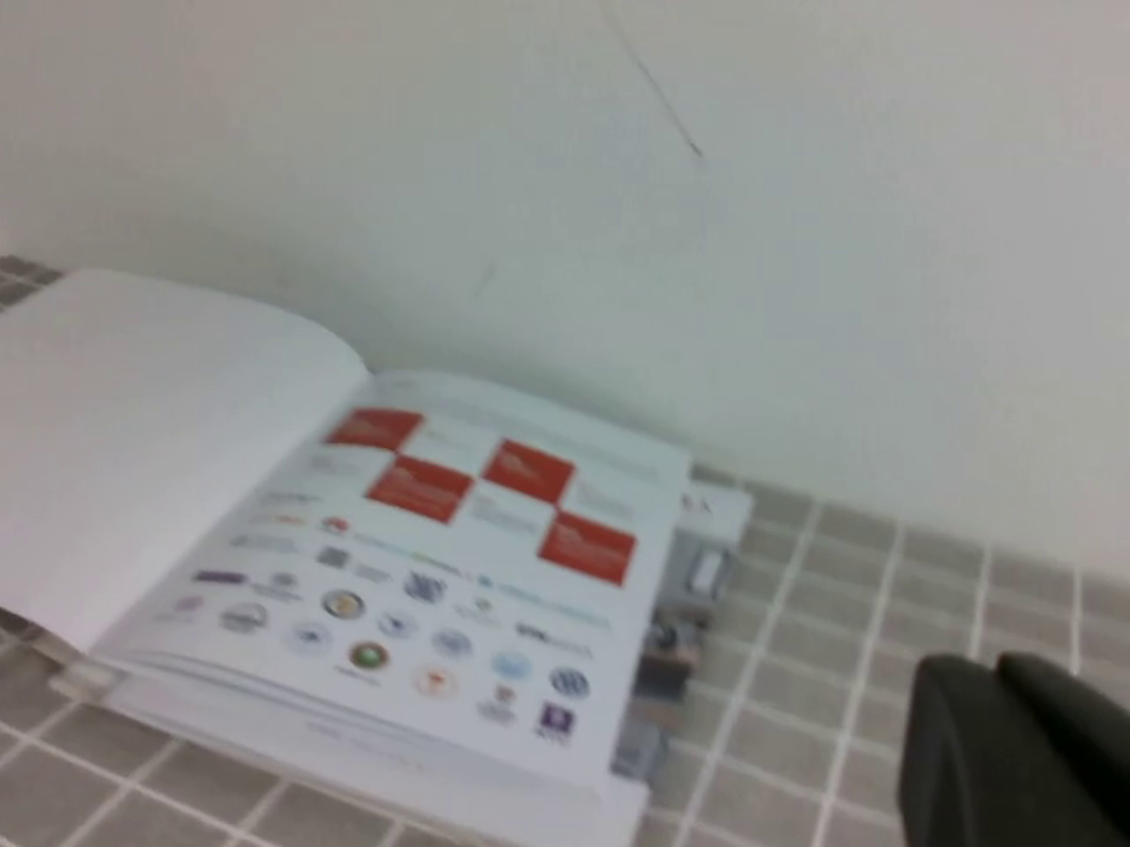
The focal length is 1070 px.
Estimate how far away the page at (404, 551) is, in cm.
52.9
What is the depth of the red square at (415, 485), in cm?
58.1
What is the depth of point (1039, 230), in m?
0.523
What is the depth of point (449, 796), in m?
0.417
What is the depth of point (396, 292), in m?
0.692
